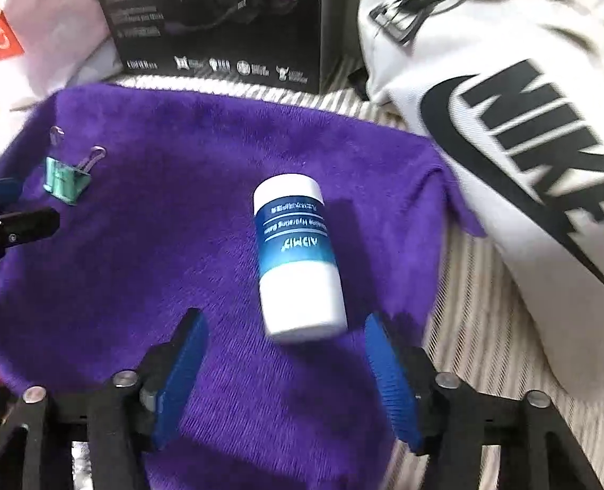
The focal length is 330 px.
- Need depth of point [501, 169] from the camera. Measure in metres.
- 0.129 m
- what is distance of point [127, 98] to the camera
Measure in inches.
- 8.1 in
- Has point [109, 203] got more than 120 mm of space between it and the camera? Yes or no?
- yes
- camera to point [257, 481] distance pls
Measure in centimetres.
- 12.0 cm
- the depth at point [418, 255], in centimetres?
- 14.6 cm
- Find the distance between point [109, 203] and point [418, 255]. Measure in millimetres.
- 194 mm
